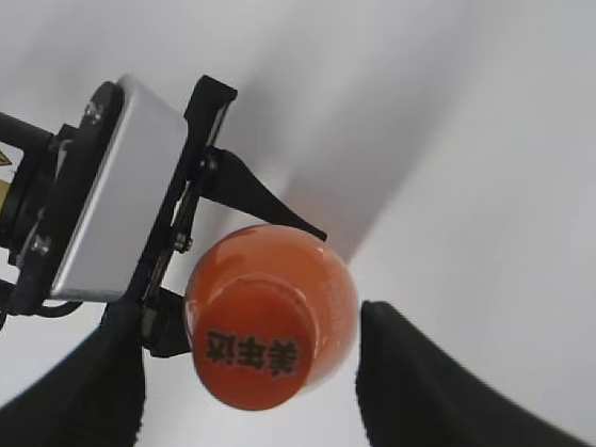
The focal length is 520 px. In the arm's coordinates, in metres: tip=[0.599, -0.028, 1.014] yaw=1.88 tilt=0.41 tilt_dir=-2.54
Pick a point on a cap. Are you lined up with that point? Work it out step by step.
Cap: at (250, 348)
Spot straight below the gripper: (252, 346)
Error right in the image ≈ 0.000 m
Error up in the image ≈ 0.000 m
Image right, in the arm's axes = (cos(yaw), sin(yaw)) = (cos(1.88), sin(1.88)) = (-0.304, 0.953)
Image up, in the arm's axes = (-sin(yaw), cos(yaw)) = (-0.953, -0.304)
Move = error right × image right + error up × image up = 0.000 × (-0.304, 0.953) + 0.000 × (-0.953, -0.304) = (0.000, 0.000) m
Goal = tip + move = (0.599, -0.028) + (0.000, 0.000) = (0.599, -0.028) m
Distance to move = √(0.000² + 0.000²) = 0.000 m
Lined up (within 0.02 m)? 0.000 < 0.02, so yes
